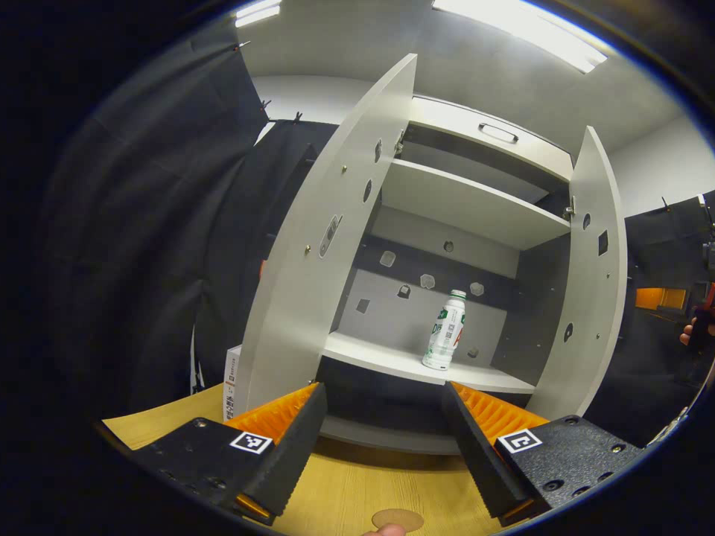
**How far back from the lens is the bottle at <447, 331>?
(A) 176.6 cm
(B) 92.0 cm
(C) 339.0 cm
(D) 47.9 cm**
D

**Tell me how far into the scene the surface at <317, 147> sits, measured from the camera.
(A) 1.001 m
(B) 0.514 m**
A

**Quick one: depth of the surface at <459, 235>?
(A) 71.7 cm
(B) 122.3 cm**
A

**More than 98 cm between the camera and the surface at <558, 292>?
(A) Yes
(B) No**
B

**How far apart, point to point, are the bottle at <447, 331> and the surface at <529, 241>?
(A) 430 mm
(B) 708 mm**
A

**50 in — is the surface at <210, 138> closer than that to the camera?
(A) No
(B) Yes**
B

